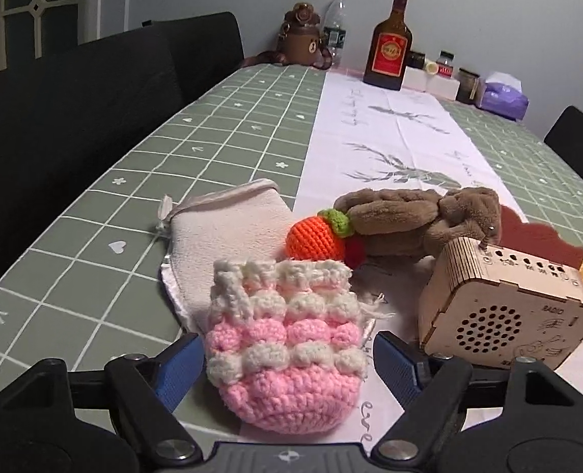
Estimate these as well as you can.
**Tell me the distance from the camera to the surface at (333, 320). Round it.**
Roughly 7 inches from the viewpoint.

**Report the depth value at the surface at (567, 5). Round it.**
Roughly 29 inches from the viewpoint.

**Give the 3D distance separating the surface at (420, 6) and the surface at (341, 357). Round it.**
Estimated: 41 inches.

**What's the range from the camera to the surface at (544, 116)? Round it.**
Somewhere near 38 inches.

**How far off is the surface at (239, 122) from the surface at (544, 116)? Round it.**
My estimate is 40 inches.

